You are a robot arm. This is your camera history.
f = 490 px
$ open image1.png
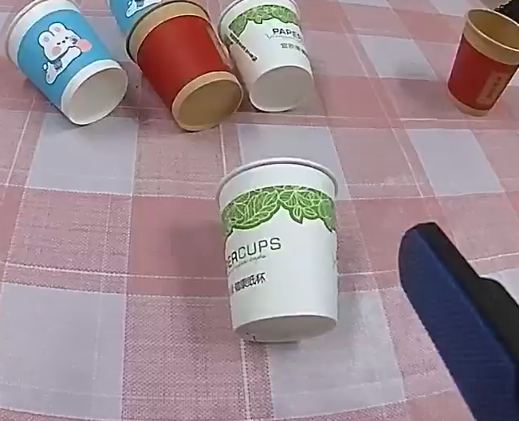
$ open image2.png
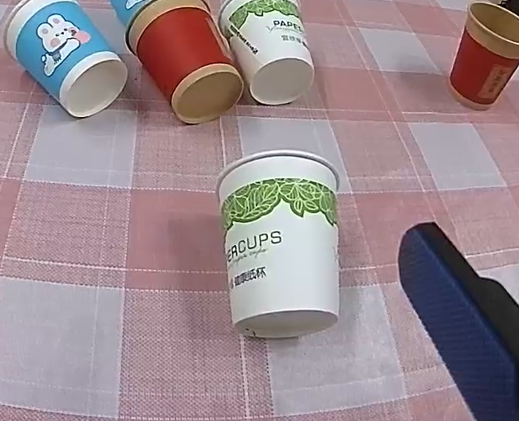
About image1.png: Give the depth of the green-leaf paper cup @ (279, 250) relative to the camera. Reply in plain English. Close to 9.8 inches.
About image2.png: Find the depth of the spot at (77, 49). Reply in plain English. Roughly 12.4 inches from the viewpoint.
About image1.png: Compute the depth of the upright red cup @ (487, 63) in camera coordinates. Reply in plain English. Close to 16.1 inches.
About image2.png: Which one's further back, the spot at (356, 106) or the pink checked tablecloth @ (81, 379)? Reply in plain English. The spot at (356, 106).
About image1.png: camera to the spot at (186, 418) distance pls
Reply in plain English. 9.6 inches, roughly.
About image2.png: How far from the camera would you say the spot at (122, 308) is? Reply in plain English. I'd estimate 10.6 inches.
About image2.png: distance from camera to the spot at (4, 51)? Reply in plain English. 15.0 inches, roughly.
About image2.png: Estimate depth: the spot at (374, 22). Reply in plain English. The depth is 20.8 inches.
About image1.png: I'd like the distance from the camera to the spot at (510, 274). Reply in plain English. Close to 13.4 inches.
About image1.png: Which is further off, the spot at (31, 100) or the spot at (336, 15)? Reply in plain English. That would be the spot at (336, 15).
